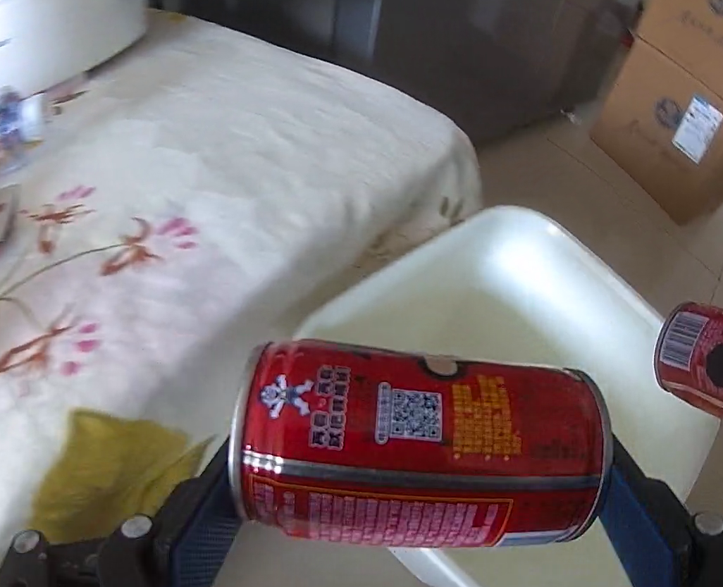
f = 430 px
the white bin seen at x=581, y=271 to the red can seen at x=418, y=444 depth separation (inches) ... 7.8
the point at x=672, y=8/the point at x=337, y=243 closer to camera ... point at x=337, y=243
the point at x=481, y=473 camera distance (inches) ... 3.2
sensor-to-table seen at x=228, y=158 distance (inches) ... 9.0
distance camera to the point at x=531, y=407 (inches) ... 3.5
